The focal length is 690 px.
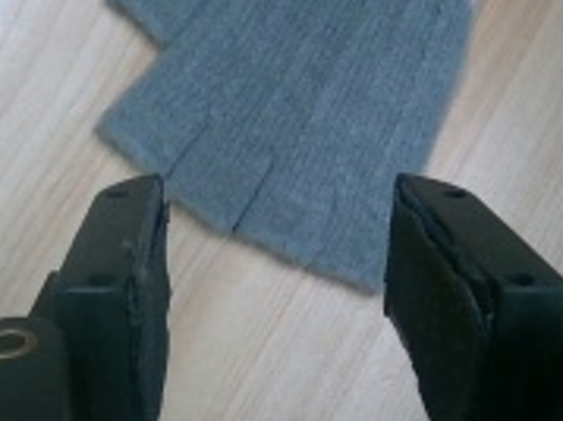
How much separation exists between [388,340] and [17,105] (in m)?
0.128

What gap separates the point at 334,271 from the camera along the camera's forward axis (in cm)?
20.2

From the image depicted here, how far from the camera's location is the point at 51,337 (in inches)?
2.93

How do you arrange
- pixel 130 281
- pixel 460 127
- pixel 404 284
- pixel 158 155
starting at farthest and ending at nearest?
1. pixel 460 127
2. pixel 158 155
3. pixel 404 284
4. pixel 130 281

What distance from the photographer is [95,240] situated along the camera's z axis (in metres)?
0.090

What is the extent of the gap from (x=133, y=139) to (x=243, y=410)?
8.3cm

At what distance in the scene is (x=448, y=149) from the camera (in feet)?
0.729

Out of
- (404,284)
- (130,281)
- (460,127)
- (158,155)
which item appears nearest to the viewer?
(130,281)

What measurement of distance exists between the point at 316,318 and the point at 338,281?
0.013m

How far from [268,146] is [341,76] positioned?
0.033 m

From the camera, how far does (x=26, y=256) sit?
0.184 metres

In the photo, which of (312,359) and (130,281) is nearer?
(130,281)

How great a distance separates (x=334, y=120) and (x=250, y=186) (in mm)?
34

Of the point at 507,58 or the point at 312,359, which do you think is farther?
the point at 507,58

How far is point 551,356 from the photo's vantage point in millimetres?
79

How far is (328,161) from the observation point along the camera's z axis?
0.208m

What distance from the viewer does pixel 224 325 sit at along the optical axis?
19.3 cm

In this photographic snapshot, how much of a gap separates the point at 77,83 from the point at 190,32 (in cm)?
3.6

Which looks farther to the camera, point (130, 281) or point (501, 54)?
point (501, 54)

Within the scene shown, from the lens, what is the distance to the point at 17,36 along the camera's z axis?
19.6 cm

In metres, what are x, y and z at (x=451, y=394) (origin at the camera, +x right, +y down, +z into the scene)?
(0.021, 0.023, 0.086)

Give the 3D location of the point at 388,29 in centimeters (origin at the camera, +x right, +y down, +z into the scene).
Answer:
(3.3, -5.6, 22.0)

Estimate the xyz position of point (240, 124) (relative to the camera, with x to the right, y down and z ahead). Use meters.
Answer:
(-0.012, -0.025, 0.202)
